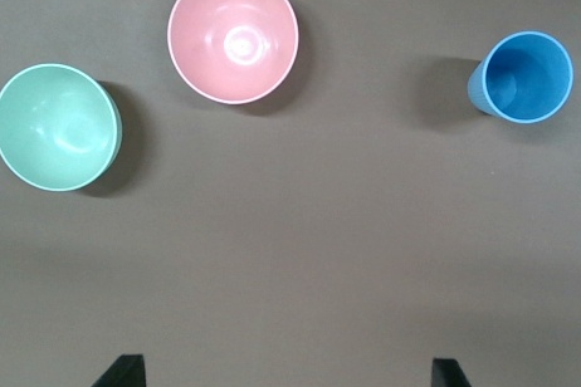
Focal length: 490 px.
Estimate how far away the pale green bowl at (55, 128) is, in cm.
52.2
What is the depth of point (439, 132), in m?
0.543
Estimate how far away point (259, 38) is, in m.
0.529
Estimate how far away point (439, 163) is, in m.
0.547
